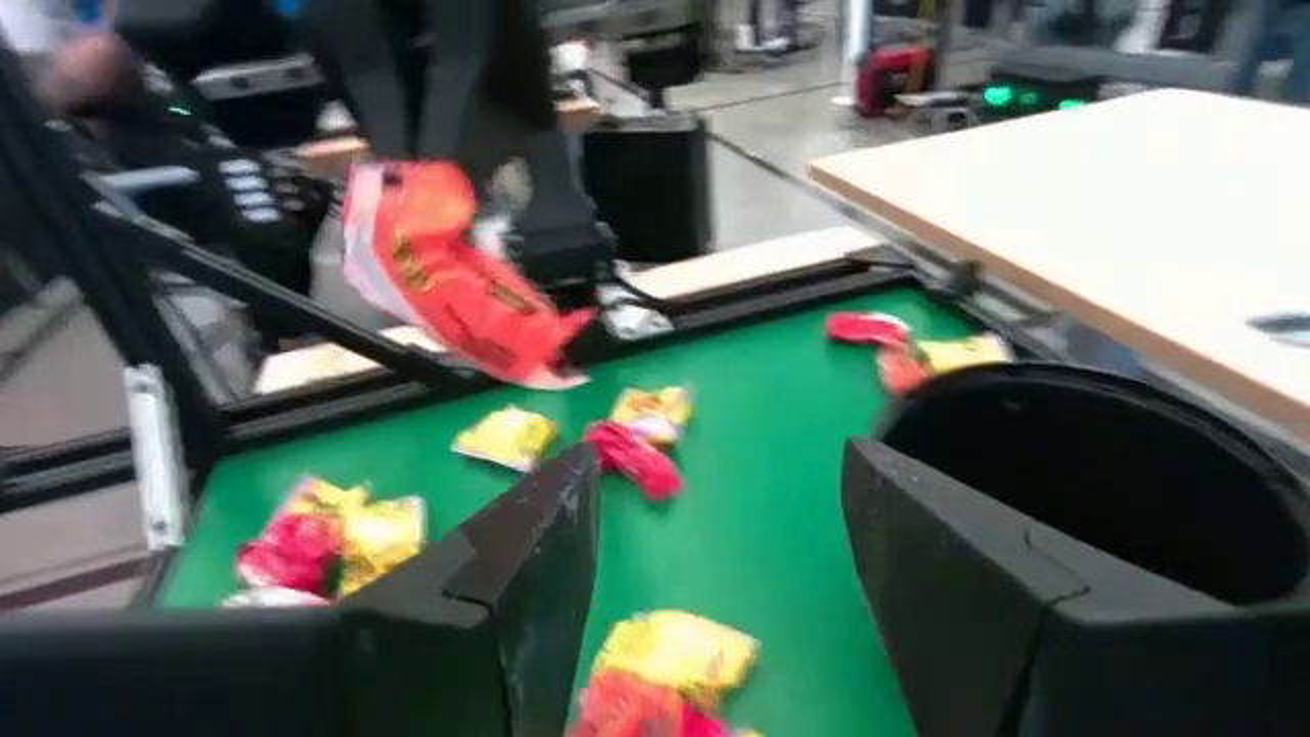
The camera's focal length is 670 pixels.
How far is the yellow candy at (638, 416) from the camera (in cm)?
56.7
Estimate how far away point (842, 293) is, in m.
0.716
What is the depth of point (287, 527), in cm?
47.9
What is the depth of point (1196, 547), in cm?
32.6
